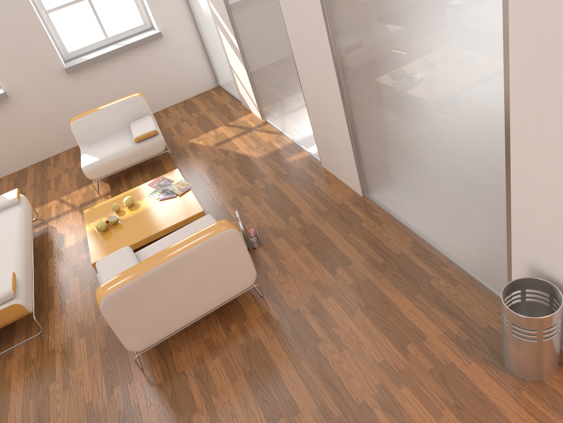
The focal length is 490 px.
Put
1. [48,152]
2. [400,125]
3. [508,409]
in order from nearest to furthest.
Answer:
[508,409], [400,125], [48,152]

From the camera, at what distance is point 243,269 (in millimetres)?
3073

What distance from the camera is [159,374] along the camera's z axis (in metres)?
3.00

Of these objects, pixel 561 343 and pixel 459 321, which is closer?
pixel 561 343

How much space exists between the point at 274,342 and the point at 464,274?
4.06 ft

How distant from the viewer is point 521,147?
6.70 ft

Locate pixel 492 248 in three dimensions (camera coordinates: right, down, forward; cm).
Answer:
(113, 20, 261)

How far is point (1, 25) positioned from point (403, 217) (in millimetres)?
5367

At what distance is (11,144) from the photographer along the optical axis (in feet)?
21.2

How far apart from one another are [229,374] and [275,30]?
2.77 meters

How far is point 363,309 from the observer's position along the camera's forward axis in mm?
2976

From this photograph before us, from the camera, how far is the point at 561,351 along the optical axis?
2410 mm

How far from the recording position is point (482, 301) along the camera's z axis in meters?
2.78

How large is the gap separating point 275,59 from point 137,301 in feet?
8.58

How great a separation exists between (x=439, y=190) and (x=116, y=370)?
2.30m

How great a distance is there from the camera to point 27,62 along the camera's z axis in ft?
20.1

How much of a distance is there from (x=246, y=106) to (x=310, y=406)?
4354 mm

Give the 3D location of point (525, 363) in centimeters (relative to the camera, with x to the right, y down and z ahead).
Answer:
(114, 71, 227)

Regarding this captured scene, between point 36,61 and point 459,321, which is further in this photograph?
point 36,61

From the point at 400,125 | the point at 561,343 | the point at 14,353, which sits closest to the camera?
the point at 561,343

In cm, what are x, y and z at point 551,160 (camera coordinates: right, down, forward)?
(106, -20, 192)

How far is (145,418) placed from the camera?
9.07 ft

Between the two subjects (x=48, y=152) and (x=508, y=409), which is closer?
(x=508, y=409)
